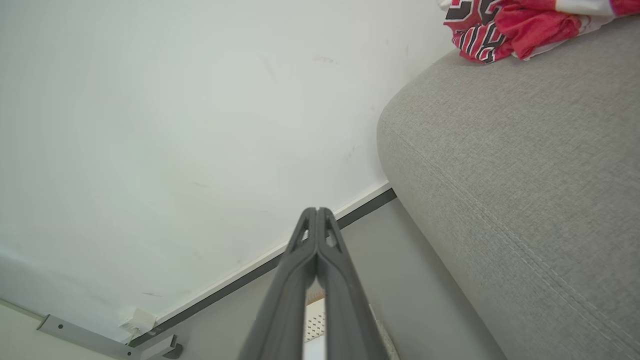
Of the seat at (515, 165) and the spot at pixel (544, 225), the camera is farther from the seat at (515, 165).
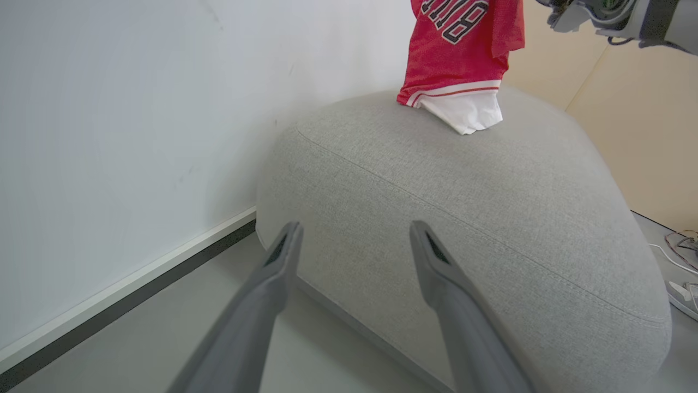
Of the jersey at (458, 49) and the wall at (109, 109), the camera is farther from the jersey.
